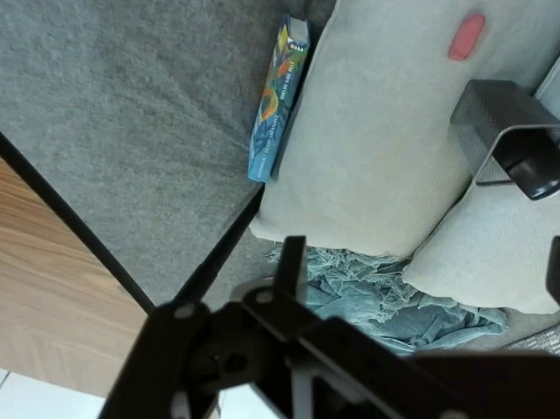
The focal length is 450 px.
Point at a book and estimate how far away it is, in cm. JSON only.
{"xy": [293, 44], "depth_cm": 62.0}
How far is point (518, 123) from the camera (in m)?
0.488
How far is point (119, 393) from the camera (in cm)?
8.3
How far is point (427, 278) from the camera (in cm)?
84.9
